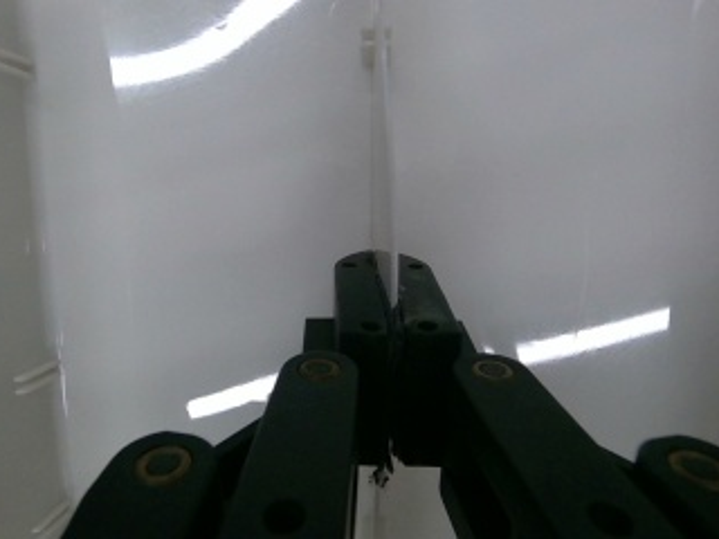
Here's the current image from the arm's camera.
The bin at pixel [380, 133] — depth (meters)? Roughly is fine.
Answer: The depth is 0.15 meters.
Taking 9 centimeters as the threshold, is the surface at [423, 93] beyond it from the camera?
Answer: Yes.
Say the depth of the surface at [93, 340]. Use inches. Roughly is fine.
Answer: Its depth is about 7 inches.
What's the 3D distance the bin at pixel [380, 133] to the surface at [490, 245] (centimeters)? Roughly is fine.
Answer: My estimate is 5 centimeters.
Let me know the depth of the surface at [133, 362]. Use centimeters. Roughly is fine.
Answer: It's about 17 centimeters away.
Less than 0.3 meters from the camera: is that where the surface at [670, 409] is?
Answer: Yes.
